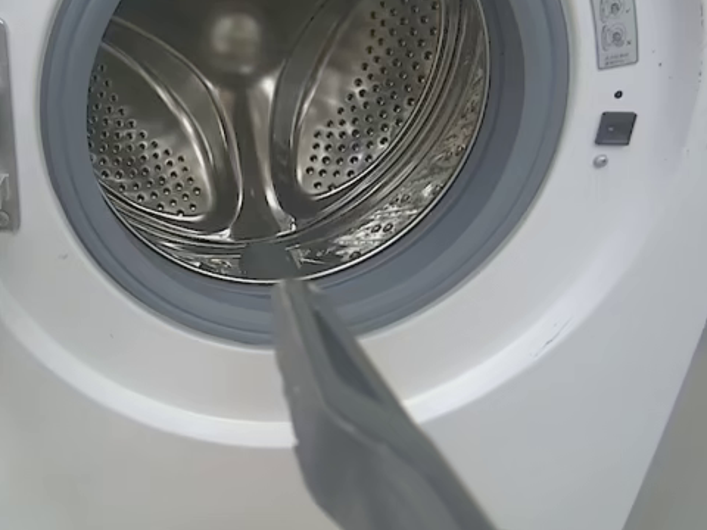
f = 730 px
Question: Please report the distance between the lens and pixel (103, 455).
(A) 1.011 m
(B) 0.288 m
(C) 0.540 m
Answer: (C)

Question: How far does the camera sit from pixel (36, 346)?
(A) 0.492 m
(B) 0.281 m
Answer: (A)

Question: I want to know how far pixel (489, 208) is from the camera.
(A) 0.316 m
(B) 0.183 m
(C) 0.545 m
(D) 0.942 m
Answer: (C)

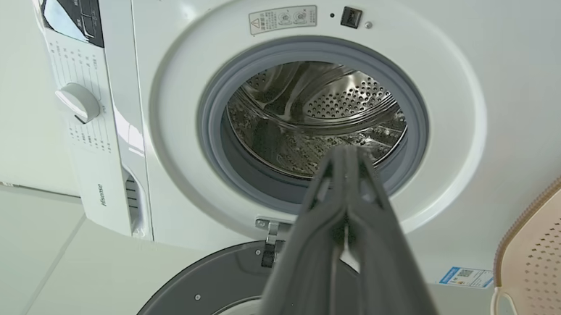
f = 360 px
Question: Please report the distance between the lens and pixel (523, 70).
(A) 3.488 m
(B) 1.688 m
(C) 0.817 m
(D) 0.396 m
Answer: (D)

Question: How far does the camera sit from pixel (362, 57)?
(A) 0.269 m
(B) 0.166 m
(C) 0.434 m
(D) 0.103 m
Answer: (C)

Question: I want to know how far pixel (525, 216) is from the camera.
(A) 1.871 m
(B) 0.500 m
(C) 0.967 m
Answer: (B)

